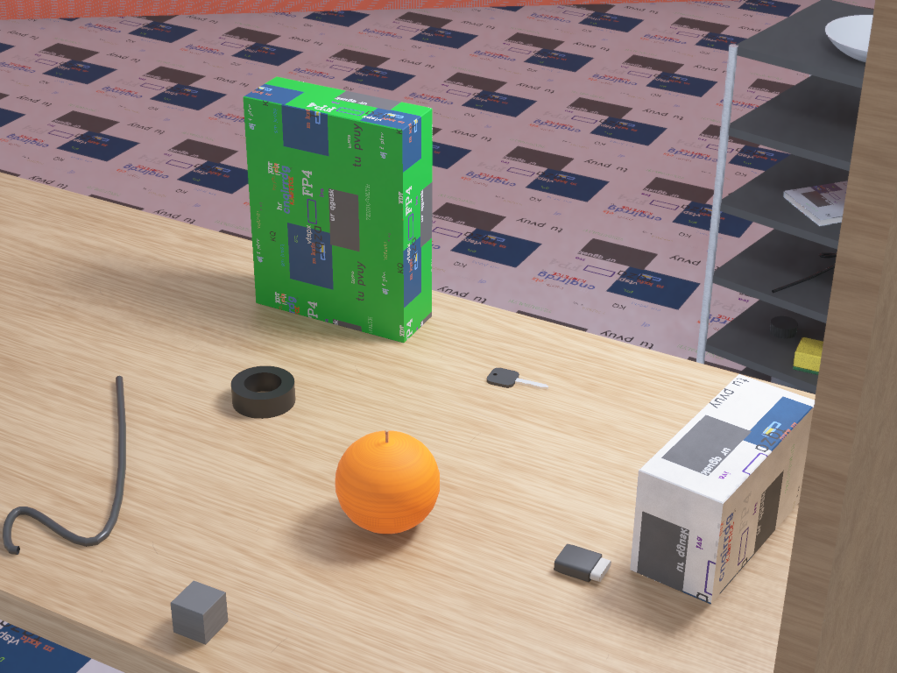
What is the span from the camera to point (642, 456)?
1.271m

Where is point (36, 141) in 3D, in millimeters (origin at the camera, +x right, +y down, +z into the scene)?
(-1035, -489, 3920)

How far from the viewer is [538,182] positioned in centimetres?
373.3

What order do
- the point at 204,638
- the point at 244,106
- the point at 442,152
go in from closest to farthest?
1. the point at 204,638
2. the point at 244,106
3. the point at 442,152

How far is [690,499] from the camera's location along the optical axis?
108.3 centimetres

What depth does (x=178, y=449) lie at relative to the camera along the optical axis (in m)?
1.274

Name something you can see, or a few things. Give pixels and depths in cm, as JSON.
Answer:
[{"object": "plug", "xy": [582, 563], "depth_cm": 113.6}, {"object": "cube", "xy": [199, 612], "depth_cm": 106.2}]

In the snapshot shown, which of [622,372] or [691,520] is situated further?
[622,372]

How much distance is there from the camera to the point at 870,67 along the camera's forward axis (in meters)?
0.625

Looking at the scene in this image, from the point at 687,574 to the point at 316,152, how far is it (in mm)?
506

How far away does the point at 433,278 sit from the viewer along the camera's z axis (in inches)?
130.64

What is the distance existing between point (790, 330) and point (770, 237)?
0.180m

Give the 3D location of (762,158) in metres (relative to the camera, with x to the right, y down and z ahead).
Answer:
(0.778, -0.442, 3.866)

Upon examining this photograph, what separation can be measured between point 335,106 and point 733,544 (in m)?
0.522

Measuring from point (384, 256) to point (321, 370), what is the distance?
0.115 meters

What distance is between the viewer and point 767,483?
113.6 centimetres

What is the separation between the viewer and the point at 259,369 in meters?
1.346

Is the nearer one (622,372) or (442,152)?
(622,372)
